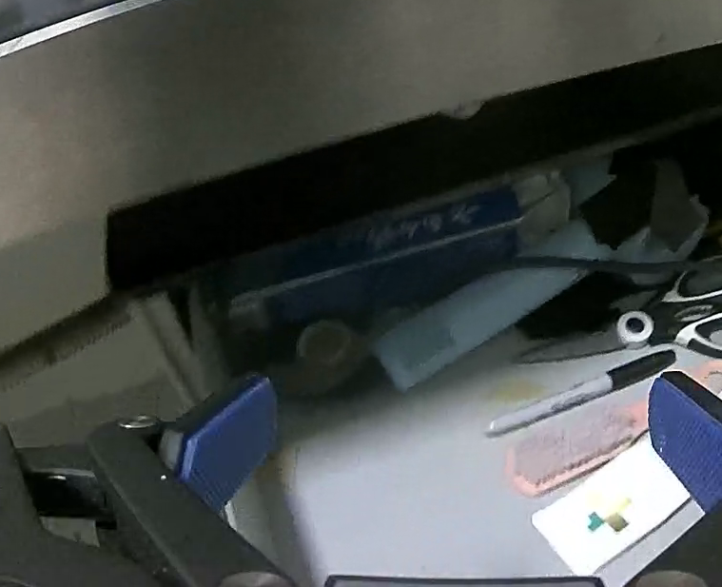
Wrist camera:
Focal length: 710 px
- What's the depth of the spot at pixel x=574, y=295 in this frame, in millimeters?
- 472 millimeters from the camera.
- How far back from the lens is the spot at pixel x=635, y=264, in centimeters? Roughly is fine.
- The depth is 43 centimeters.
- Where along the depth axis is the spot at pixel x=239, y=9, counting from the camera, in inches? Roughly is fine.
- Looks like 8 inches.
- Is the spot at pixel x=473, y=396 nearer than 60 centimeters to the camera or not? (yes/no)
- Yes.
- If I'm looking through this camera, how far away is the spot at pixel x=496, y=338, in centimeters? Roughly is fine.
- 47 centimeters from the camera.
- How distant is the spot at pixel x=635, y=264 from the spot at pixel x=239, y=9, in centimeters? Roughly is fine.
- The distance is about 32 centimeters.
